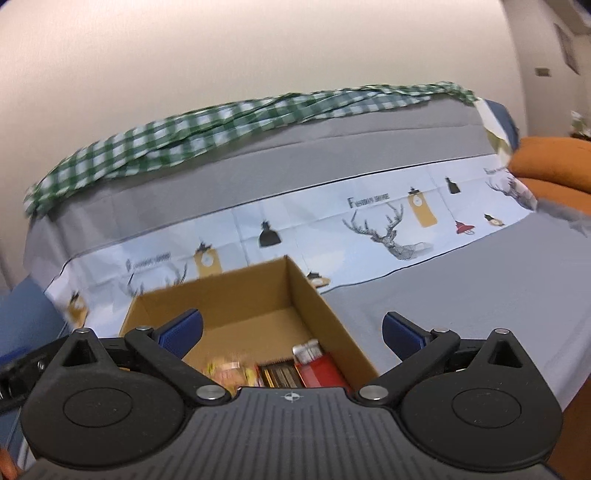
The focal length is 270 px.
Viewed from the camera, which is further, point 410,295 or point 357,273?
point 357,273

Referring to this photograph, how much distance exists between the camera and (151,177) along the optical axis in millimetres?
611

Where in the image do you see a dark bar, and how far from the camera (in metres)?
(281, 375), 0.304 metres

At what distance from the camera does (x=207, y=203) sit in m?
0.66

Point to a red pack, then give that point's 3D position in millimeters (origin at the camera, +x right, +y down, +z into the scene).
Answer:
(320, 371), at (33, 150, 313)

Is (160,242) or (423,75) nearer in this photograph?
(160,242)

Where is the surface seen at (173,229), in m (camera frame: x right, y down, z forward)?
(-0.294, -0.048, 0.640)

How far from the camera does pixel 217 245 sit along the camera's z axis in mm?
662

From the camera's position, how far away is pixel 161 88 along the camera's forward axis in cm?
67.0

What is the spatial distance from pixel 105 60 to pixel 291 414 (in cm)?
102.4

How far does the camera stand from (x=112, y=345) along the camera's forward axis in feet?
0.26

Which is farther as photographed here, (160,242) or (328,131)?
(328,131)

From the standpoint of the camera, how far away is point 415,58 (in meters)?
0.83

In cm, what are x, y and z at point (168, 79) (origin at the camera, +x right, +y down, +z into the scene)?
(-37.8, -51.6, 66.6)

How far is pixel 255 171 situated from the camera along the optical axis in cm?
67.5

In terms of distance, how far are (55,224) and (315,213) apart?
0.72 m

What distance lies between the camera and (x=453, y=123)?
0.81 m

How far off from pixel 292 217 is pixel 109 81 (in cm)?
73.6

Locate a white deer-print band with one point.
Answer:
(388, 229)

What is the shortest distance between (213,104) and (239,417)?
85.5 centimetres
